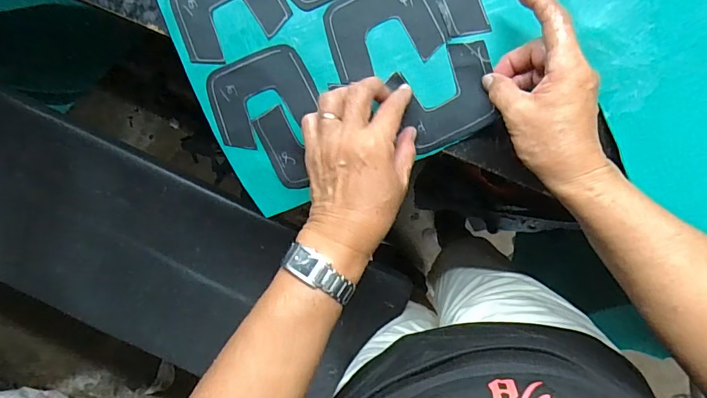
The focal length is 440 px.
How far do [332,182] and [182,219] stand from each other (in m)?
0.398

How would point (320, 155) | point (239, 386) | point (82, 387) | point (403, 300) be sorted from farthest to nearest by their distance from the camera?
point (82, 387), point (403, 300), point (320, 155), point (239, 386)

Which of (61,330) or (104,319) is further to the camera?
(61,330)

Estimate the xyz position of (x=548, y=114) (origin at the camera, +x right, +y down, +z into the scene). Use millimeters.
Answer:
(137, -60, 304)

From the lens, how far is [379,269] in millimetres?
667

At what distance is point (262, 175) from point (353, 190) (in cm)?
12.2

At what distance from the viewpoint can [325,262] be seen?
317 millimetres

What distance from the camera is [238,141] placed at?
402mm

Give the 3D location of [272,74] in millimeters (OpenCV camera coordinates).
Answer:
(-73, -112, 388)

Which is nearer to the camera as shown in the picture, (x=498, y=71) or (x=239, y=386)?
(x=239, y=386)

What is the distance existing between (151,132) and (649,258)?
3.570ft

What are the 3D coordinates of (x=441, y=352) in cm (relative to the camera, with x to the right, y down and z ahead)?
(6.7, 11.6, 33.7)

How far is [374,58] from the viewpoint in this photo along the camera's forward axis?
0.382 metres

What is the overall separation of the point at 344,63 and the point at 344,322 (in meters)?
0.411

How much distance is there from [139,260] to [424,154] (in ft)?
1.585

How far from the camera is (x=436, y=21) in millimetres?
373

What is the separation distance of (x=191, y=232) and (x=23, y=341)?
3.439 ft

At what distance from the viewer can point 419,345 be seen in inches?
14.16

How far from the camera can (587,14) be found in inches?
14.31

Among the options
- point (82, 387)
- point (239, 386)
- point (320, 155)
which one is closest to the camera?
point (239, 386)

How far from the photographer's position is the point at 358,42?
0.380m

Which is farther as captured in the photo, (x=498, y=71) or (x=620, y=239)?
(x=498, y=71)

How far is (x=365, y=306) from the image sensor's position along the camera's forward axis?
0.658 m
